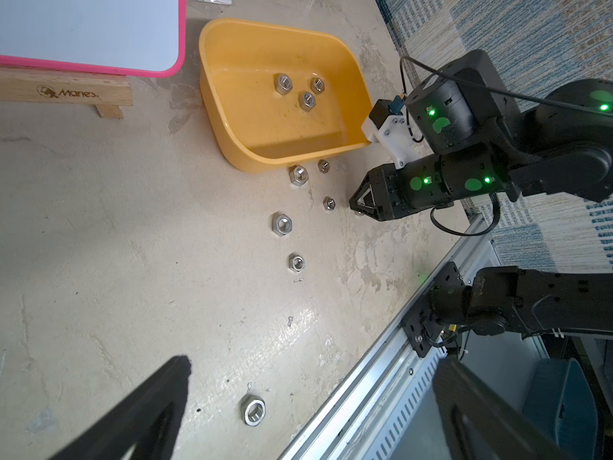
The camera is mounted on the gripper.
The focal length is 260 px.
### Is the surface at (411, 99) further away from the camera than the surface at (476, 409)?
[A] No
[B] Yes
B

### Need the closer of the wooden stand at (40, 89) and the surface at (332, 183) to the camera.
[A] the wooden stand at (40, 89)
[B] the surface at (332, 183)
A

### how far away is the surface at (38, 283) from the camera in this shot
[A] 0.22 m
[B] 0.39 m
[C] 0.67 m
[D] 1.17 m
A

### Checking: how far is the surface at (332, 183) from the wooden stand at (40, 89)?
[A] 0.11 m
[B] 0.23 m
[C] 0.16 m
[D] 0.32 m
D

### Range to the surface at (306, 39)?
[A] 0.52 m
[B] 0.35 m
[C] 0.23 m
B

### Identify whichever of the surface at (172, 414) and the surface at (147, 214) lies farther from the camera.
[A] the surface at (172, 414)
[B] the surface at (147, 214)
B

